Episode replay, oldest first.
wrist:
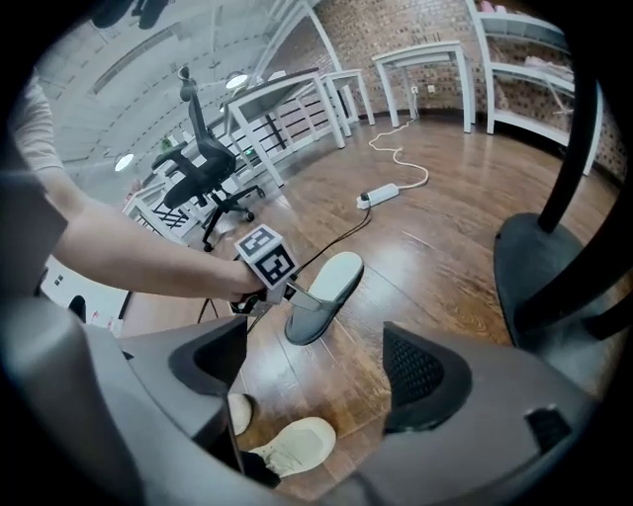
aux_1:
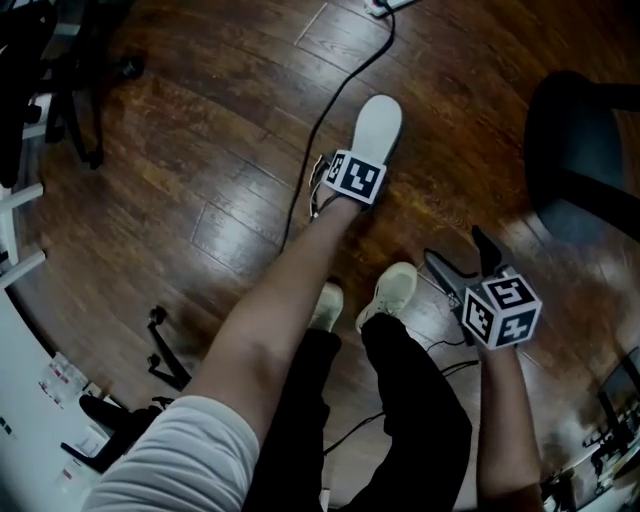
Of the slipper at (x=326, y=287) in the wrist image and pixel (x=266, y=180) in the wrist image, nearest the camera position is the slipper at (x=326, y=287) in the wrist image.
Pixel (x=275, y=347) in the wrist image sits 40.3 cm from the camera.
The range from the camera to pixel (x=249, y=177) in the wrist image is 210.9 cm.
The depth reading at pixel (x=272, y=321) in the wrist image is 46.6 cm.
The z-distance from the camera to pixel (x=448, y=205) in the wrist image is 45.0 cm.
